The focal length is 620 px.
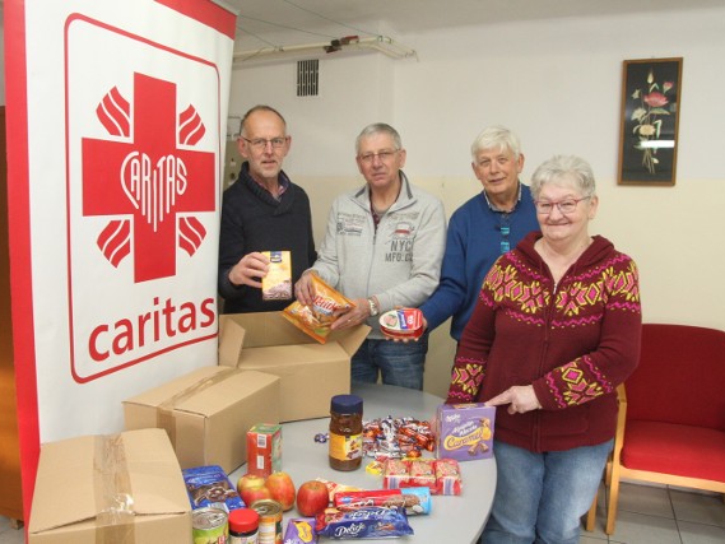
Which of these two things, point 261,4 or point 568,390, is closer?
point 568,390

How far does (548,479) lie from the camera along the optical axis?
67.8 inches

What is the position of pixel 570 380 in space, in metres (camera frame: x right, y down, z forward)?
(0.52, 0.27, 1.58)

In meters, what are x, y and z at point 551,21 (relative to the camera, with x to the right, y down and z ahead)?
(0.99, -1.32, 3.27)

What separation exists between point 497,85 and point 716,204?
1258mm

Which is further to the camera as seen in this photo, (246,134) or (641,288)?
(641,288)

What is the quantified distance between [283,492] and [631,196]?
2587mm

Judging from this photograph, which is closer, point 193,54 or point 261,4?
point 193,54

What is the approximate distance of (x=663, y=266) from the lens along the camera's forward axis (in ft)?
10.5

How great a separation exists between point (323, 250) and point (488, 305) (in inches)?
32.8

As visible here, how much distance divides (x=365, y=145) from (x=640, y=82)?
1.70 meters

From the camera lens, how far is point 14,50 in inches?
49.1

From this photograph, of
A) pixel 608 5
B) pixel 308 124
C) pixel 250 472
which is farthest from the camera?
pixel 308 124

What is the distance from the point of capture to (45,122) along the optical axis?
4.30 ft

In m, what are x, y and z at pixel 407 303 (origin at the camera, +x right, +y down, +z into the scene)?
(0.15, 0.11, 2.15)

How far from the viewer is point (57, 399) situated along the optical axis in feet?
4.55

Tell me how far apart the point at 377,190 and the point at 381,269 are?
302 mm

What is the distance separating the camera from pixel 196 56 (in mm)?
1775

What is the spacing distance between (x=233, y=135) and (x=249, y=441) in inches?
111

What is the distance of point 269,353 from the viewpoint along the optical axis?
1927mm

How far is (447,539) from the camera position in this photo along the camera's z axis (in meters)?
1.25

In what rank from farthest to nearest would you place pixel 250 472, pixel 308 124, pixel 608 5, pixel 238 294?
1. pixel 308 124
2. pixel 608 5
3. pixel 238 294
4. pixel 250 472

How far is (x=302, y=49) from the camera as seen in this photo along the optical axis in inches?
141
